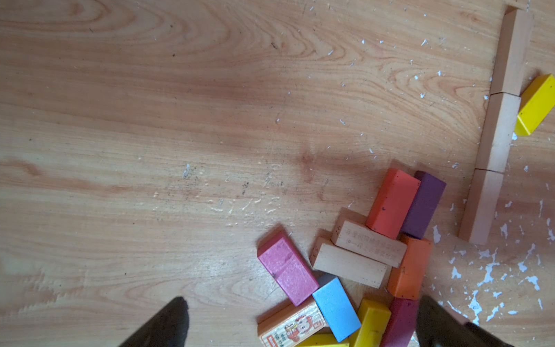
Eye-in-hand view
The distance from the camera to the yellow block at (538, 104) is 22.1 cm.
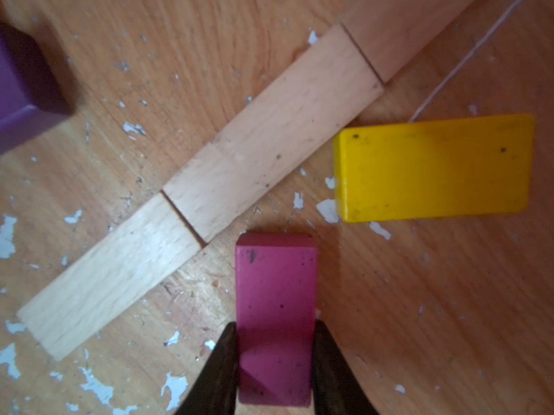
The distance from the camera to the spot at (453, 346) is 10.1 cm.
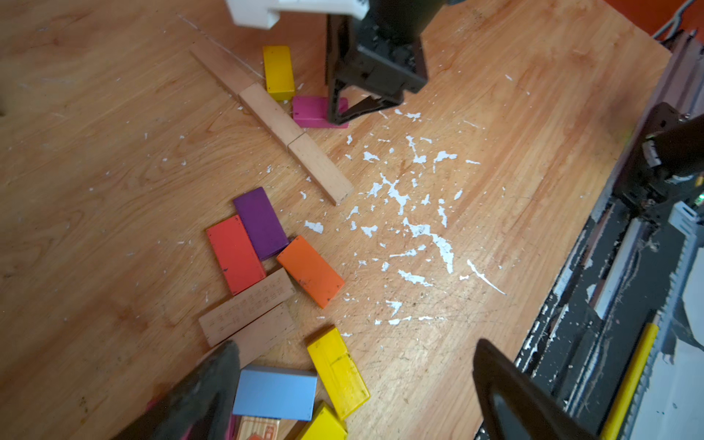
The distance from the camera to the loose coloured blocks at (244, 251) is 22.0 cm.
